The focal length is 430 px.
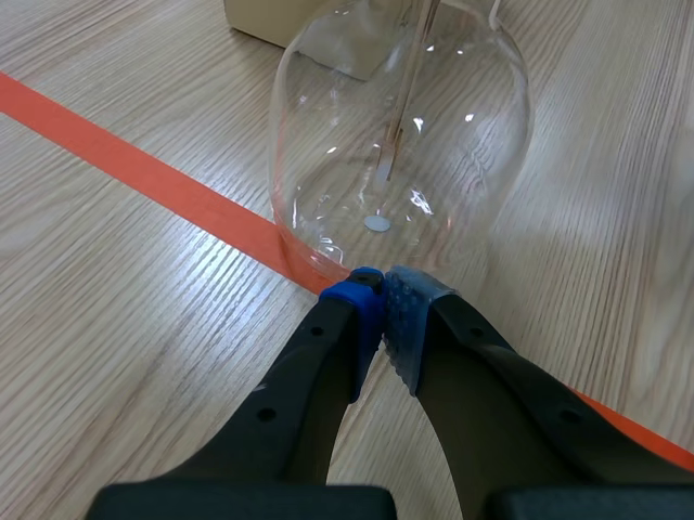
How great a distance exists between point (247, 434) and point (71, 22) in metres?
0.298

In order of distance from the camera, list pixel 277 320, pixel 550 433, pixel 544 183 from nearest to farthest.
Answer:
pixel 550 433 < pixel 277 320 < pixel 544 183

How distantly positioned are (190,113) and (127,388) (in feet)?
0.475

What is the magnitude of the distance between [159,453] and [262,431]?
0.337ft

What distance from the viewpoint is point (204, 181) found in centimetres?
20.3

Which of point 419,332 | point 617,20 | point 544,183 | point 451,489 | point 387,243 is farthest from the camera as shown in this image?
point 617,20

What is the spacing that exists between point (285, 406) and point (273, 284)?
4.48 inches

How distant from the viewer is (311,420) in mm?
70

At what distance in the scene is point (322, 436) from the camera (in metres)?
0.080

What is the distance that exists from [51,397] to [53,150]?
0.122 m

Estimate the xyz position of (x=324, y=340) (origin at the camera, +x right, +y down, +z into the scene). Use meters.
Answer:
(-0.005, 0.015, 0.088)

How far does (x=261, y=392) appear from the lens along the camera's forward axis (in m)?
0.072

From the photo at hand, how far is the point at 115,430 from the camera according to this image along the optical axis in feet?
0.477

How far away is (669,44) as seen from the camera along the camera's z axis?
1.011 ft

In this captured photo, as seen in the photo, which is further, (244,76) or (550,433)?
(244,76)

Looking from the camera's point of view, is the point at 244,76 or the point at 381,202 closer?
the point at 381,202

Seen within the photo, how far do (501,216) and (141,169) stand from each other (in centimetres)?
17.6

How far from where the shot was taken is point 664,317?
0.190m

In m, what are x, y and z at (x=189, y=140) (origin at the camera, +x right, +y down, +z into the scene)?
(-0.082, -0.065, 0.215)

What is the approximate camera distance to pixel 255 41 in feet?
0.856

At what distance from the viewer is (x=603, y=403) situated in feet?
0.549

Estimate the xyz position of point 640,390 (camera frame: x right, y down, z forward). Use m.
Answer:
(0.118, 0.050, 0.172)
